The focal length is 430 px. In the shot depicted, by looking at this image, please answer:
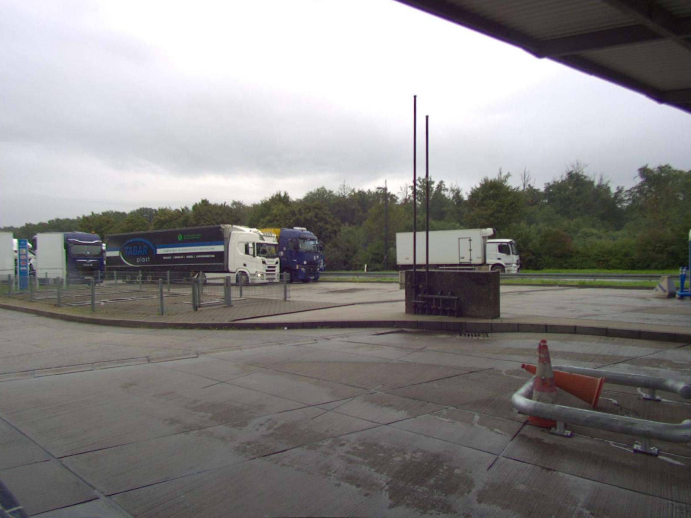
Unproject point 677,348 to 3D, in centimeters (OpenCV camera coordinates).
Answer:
(542, 143, 738)

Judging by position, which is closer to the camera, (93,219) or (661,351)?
(661,351)

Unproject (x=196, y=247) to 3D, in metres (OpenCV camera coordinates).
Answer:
(-10.51, -0.77, 29.83)

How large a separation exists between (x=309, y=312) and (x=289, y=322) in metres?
2.03

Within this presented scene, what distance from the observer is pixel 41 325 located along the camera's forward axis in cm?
1056

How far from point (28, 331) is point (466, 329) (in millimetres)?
9806

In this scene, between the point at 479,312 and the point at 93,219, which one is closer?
the point at 479,312

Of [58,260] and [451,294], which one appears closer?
[451,294]

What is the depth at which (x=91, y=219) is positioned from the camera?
241 feet

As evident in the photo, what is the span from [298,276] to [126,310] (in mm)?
19009

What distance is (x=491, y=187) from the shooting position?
4485 centimetres

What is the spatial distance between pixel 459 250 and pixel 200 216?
125 feet

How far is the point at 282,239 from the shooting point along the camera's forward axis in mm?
31087

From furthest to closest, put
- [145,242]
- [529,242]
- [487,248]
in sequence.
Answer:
1. [529,242]
2. [487,248]
3. [145,242]

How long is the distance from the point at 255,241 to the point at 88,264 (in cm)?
1198

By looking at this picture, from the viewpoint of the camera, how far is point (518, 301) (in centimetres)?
1578

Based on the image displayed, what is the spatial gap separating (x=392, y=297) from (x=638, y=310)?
848 cm

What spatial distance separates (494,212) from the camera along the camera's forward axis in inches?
1695

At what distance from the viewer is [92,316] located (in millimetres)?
11195

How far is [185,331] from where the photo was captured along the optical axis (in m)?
9.48

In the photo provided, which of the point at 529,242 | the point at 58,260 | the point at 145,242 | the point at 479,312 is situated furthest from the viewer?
the point at 529,242

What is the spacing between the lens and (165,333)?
9.35 meters

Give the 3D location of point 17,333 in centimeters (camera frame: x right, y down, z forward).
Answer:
(-734, 163, 924)
